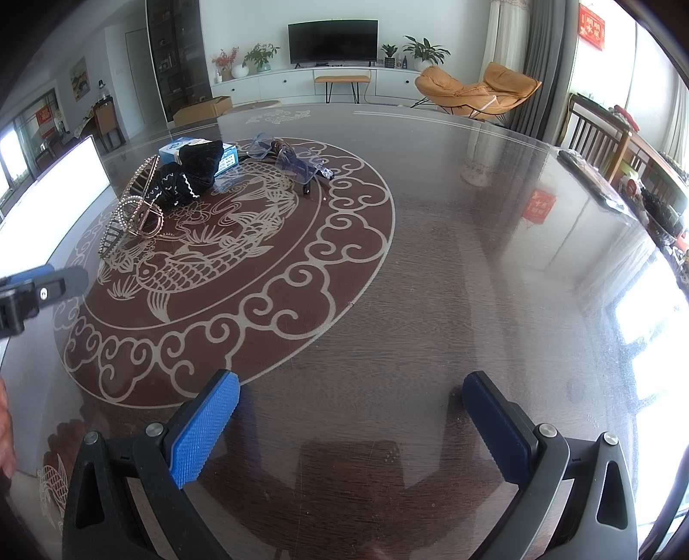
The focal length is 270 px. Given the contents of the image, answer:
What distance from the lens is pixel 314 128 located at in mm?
318

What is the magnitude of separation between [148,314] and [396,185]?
0.211 meters

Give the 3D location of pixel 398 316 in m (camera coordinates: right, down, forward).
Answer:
(0.027, 0.018, 0.132)

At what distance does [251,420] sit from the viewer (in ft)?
0.325

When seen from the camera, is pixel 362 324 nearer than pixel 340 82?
Yes

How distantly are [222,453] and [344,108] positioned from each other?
0.477 m

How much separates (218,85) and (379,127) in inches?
121.27

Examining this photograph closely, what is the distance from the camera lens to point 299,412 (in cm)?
10.2

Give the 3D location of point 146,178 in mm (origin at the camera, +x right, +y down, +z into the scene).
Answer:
(-168, -89, 167)

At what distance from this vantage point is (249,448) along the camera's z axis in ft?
0.299

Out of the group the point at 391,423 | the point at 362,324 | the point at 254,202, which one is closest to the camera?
the point at 391,423

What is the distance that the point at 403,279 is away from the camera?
0.483ft

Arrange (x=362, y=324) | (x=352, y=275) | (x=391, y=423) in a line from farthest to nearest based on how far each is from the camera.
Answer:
1. (x=352, y=275)
2. (x=362, y=324)
3. (x=391, y=423)

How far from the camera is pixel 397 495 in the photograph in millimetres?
78

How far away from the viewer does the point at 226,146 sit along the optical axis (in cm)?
23.6

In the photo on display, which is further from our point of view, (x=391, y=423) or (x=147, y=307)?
(x=147, y=307)

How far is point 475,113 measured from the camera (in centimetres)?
131.5

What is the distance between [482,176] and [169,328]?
0.299 m

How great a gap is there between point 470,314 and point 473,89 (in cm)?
177.4

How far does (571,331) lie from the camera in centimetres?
12.1

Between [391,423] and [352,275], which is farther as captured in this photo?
[352,275]

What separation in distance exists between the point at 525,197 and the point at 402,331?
0.694 ft

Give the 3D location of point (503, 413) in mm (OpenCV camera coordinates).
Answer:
(53, 44, 69)
